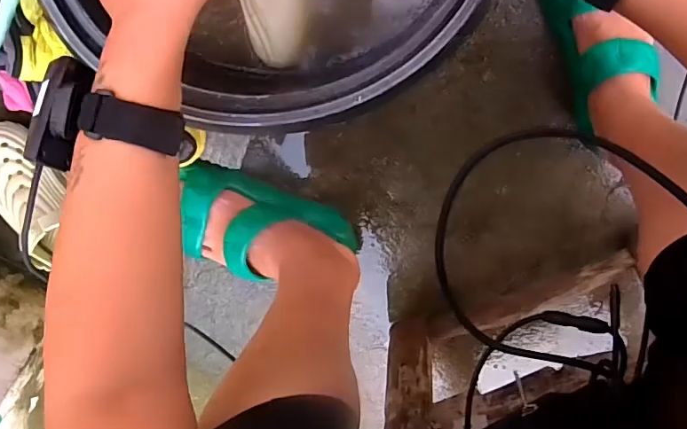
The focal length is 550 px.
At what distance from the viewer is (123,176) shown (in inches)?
10.67

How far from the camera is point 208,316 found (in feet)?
2.50

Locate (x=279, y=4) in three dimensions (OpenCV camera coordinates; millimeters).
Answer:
(-50, -173, 422)

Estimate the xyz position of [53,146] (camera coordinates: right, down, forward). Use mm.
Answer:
(-174, -44, 295)

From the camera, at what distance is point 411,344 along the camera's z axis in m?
0.71

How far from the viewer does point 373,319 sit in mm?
776

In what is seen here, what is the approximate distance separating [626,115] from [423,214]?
288 mm

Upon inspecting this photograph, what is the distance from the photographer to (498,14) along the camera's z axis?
0.57 meters

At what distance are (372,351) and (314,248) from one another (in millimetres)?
270

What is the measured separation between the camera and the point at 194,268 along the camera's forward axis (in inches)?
28.74

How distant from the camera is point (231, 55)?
48.7 cm

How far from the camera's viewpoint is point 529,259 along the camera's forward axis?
720 mm

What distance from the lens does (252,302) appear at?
29.67 inches

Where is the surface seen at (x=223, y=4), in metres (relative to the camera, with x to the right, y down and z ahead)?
(-0.110, -0.198, 0.476)
